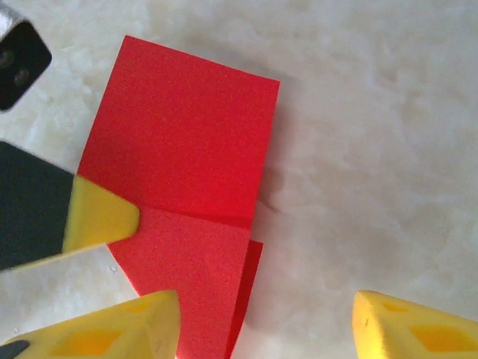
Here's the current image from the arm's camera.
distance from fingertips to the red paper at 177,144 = 120 mm
